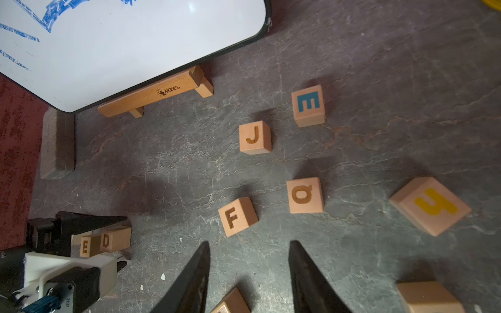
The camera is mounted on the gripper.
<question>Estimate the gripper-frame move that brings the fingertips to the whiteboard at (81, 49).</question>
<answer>21.4 centimeters left, 9.8 centimeters up and 18.9 centimeters forward to get there.</answer>
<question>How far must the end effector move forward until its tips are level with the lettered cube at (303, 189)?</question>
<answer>The lettered cube at (303, 189): 7.1 centimeters.</answer>
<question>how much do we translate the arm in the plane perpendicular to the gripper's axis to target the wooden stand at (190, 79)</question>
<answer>Adjust 7.0 centimeters left and 6.7 centimeters up.</answer>
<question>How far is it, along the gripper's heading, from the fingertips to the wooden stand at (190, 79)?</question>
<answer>Approximately 16.1 centimeters.</answer>
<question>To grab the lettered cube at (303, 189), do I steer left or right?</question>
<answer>Confirmed: right.</answer>
